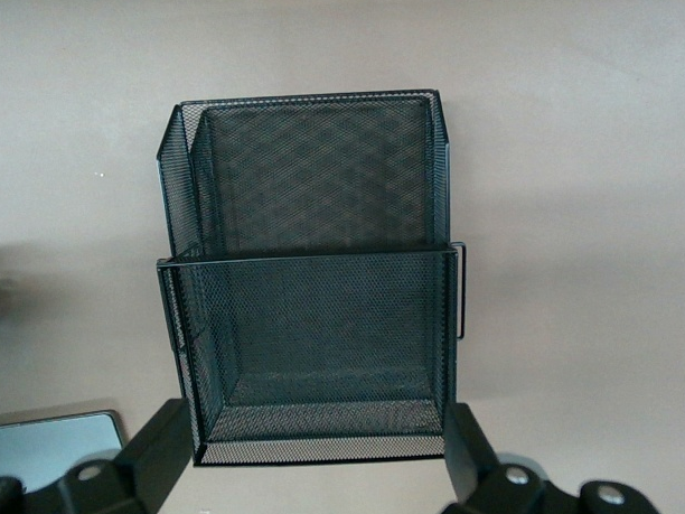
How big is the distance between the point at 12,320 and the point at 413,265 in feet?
1.637

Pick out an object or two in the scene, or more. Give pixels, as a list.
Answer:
- mesh basket (315,253)

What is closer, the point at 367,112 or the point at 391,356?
the point at 367,112

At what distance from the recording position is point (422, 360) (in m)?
0.531

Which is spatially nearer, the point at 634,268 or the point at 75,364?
the point at 634,268

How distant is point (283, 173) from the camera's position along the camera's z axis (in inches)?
19.08

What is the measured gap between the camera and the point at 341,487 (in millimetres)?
590

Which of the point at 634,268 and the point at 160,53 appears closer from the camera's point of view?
the point at 160,53

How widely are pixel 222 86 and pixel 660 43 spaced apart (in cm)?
46.5

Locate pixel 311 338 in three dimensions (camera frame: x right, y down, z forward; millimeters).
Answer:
(-37, 100, 531)

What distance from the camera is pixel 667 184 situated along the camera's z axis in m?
0.477

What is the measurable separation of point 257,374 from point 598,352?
0.426 meters

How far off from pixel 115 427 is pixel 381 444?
374 mm

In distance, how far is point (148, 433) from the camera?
4.96 inches

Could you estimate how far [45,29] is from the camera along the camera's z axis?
45.7 cm

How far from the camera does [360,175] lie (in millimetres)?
483

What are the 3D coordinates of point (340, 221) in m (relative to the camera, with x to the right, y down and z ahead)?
(-0.002, -0.041, 0.497)

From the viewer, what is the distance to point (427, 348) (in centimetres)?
52.5
